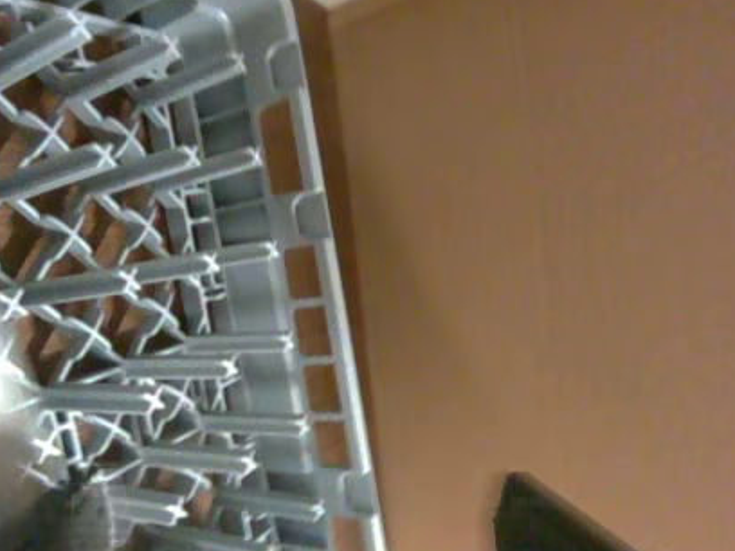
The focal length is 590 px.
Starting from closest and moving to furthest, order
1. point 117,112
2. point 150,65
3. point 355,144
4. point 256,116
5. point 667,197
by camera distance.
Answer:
point 150,65, point 117,112, point 256,116, point 667,197, point 355,144

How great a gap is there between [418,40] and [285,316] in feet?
1.082

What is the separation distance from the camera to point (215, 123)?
0.397 m

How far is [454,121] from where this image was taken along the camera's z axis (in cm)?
56.8

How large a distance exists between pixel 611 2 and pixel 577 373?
313mm

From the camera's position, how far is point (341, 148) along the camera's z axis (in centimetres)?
61.5

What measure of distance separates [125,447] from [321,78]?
1.375 ft

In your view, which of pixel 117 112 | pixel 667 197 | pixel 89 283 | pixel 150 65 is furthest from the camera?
pixel 667 197

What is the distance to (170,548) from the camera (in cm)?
33.1

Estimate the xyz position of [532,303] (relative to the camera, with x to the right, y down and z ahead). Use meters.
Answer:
(0.144, 0.025, 0.542)

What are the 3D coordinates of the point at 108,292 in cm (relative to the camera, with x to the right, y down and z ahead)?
(-11.7, 0.8, 25.2)

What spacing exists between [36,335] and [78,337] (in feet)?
0.075

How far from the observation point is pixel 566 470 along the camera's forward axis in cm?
53.7

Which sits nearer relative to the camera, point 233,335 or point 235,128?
point 233,335

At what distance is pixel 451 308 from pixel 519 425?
0.123 meters

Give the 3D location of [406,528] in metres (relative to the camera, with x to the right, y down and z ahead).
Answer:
(0.038, 0.260, 0.603)

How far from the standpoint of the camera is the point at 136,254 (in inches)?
13.80

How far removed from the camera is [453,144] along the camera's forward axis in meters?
0.570

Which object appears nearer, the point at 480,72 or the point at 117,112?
the point at 117,112

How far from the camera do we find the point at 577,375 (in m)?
0.529

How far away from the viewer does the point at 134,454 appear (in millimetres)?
325

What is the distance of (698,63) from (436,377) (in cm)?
33.8

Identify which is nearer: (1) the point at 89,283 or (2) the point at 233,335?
(1) the point at 89,283
